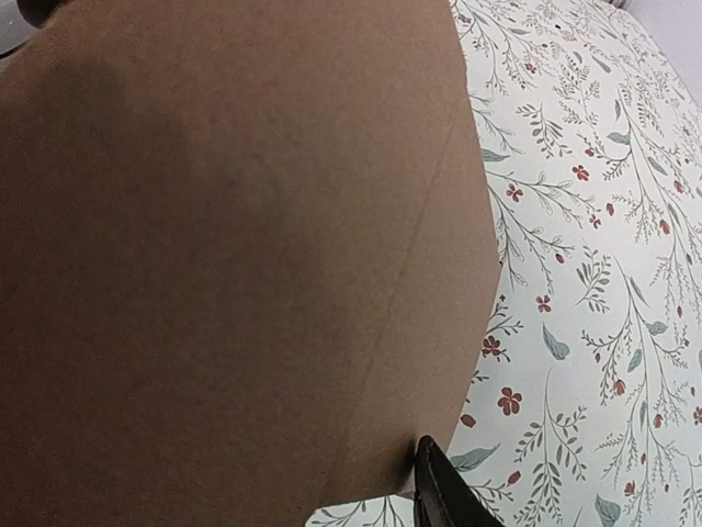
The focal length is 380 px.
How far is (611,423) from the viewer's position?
0.648ft

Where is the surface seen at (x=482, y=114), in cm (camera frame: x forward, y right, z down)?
(27.9, 10.6, -12.0)

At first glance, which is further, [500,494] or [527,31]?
[527,31]

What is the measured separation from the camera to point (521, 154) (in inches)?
10.54

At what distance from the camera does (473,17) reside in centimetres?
33.8

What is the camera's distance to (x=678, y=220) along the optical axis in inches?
10.51

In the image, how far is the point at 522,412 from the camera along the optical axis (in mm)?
198

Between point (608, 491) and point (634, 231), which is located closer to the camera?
point (608, 491)

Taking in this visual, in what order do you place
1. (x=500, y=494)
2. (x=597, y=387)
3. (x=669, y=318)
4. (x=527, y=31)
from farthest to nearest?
1. (x=527, y=31)
2. (x=669, y=318)
3. (x=597, y=387)
4. (x=500, y=494)

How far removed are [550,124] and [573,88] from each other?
8.2cm

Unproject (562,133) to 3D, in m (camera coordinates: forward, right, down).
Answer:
(0.283, 0.185, -0.113)

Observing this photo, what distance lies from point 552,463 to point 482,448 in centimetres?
5.3

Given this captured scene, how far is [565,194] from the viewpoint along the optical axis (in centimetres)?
25.8

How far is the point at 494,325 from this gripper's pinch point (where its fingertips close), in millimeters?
151

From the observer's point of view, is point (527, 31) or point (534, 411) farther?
point (527, 31)

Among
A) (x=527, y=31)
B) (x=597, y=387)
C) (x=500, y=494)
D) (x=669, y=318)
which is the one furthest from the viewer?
(x=527, y=31)

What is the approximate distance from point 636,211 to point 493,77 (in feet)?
0.584

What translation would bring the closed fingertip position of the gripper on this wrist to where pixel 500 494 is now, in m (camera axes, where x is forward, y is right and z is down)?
(0.086, 0.086, 0.085)

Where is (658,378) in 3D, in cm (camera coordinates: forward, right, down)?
(21.1, 23.5, 9.0)

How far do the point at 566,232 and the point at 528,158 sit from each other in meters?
0.066

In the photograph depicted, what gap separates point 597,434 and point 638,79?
1.422 ft

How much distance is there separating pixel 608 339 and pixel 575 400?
5.3 cm

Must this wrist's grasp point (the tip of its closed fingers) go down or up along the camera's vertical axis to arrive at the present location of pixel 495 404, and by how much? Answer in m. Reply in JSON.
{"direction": "down", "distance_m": 0.032}

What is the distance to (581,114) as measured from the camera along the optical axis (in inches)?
11.70

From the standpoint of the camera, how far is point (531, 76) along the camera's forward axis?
0.308m

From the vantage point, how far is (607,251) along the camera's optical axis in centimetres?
24.4
